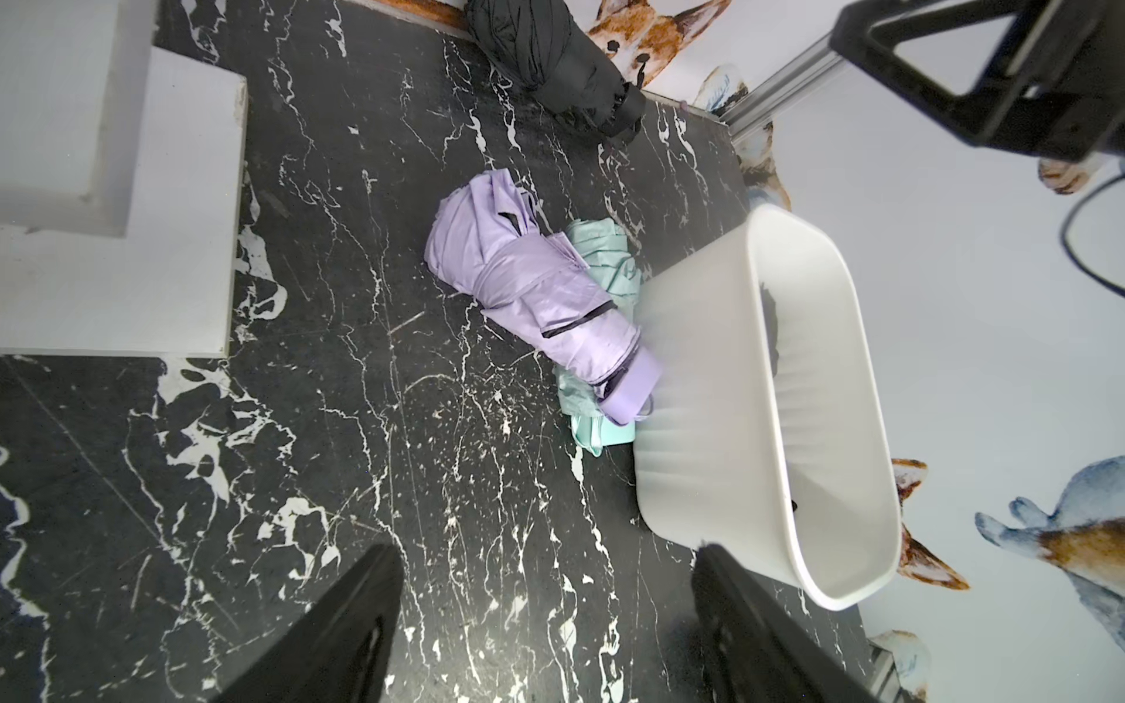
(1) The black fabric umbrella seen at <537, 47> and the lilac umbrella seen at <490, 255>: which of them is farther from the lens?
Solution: black fabric umbrella
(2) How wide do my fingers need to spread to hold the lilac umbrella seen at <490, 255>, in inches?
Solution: 2.5
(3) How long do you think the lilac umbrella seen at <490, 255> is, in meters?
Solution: 0.180
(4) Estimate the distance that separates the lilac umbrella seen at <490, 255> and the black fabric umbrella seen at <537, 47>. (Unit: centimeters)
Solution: 17.1
